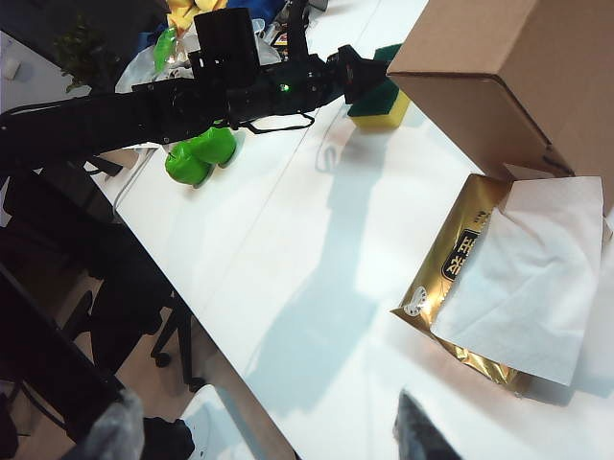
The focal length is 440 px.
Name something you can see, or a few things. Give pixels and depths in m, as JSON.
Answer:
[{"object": "tissue pack", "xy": [484, 283], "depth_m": 0.302}]

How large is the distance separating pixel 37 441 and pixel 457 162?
373.3 cm

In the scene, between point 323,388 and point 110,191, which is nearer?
point 323,388

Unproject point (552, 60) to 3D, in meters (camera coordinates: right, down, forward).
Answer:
(0.129, -0.090, 0.236)

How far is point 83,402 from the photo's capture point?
45.4cm

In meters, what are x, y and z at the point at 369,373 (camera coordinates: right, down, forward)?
(0.054, 0.136, 0.410)

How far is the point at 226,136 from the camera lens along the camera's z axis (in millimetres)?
817

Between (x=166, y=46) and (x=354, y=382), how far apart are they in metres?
1.075

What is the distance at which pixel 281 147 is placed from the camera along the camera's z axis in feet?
2.331

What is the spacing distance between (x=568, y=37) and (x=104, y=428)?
0.274 metres

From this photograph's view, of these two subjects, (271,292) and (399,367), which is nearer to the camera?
(399,367)

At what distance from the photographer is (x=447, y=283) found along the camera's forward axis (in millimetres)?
318

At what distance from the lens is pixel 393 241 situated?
0.457 metres

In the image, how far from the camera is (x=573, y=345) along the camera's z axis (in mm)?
270

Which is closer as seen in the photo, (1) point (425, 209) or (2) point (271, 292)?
(1) point (425, 209)

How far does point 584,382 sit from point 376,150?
0.334 metres

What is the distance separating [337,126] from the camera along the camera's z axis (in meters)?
0.622

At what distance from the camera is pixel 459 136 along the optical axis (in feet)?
1.061
